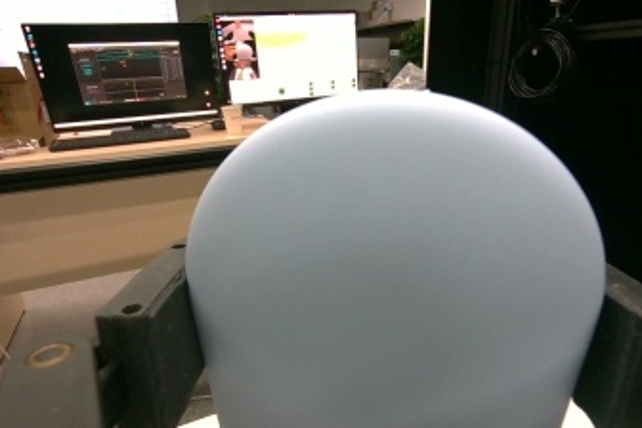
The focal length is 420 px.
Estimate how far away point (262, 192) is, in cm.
7.0
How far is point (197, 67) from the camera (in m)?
1.683
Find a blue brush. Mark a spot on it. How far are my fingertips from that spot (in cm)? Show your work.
Where the fingertips would meet: pixel (372, 253), depth ≈ 11.2 cm
Blue brush: pixel (392, 278), depth ≈ 6.7 cm
Ahead = object depth − fingertip depth = 6.7 − 11.2 = -4.5 cm
Right of the fingertips ≈ -0.1 cm
Down from the fingertips ≈ 0.1 cm
Straight-line distance = √(ahead² + right² + down²) = √((-4.5)² + (-0.1)² + 0.1²) = 4.5 cm
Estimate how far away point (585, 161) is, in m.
1.102
